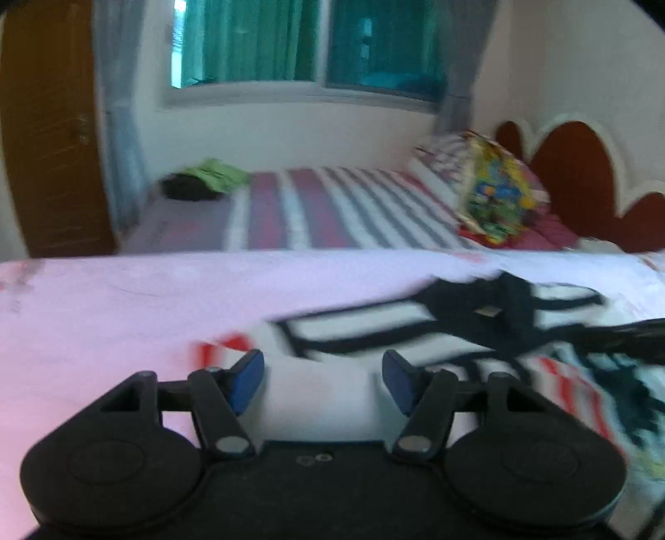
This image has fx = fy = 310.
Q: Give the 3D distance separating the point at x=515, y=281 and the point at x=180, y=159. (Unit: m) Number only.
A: 1.52
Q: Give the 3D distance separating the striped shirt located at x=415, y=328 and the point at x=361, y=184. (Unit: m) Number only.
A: 1.25
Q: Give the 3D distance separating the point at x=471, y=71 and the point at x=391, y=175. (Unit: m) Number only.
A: 0.84
